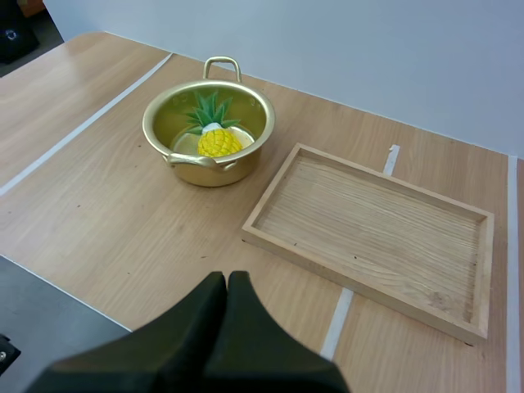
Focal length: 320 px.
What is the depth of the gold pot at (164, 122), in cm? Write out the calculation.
Physical size ~ 16.1 cm
Edges: (178, 85), (251, 171)
Size in pixels = sqrt((251 - 178)**2 + (171 - 85)**2) = 113 px
Depth = focal length * physical size / size in pixels = 320 * 16.1 / 113 = 45.6 cm
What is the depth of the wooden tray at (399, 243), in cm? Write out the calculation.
Physical size ~ 26.2 cm
Edges: (270, 183), (490, 283)
Size in pixels = sqrt((490 - 270)**2 + (283 - 183)**2) = 242 px
Depth = focal length * physical size / size in pixels = 320 * 26.2 / 242 = 34.6 cm
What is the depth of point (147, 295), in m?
0.335
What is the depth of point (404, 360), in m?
0.304
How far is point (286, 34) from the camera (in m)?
0.496
